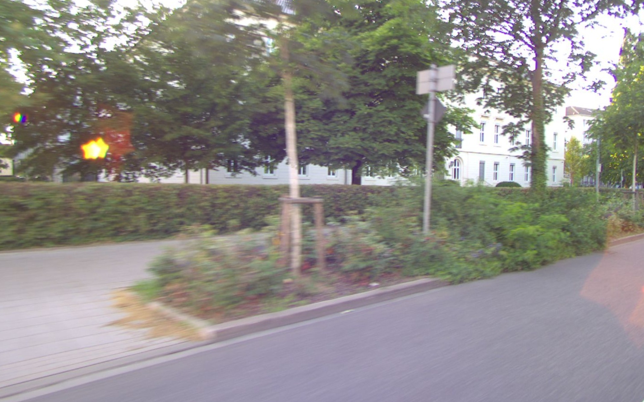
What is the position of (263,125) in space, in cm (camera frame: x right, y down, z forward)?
(-253, -310, 1902)

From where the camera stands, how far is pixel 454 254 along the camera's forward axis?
308 inches

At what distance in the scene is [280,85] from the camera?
6.27 metres

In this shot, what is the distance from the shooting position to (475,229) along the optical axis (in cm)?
869

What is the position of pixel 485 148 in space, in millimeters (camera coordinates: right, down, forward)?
(17202, -5385, 47791)

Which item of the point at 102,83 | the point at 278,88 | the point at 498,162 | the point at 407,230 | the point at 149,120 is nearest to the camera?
the point at 278,88

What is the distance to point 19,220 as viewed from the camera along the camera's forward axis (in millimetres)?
8688

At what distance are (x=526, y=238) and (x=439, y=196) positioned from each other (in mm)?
1856

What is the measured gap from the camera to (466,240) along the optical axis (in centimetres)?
825

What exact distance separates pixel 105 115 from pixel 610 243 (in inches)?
726

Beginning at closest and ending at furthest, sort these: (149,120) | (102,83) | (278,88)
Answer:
1. (278,88)
2. (149,120)
3. (102,83)

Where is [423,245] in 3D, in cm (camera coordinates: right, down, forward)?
(173, 73, 783)

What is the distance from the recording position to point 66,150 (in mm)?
17131

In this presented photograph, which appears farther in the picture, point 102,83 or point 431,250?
point 102,83

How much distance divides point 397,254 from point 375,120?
10.3 m

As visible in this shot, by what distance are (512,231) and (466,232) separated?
34.0 inches

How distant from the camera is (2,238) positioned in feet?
27.2

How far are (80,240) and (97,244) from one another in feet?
1.43

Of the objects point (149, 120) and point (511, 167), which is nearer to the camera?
point (149, 120)

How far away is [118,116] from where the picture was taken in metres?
15.2

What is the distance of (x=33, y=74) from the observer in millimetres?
16816

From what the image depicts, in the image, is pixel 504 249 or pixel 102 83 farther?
pixel 102 83

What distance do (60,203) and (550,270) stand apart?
9992mm
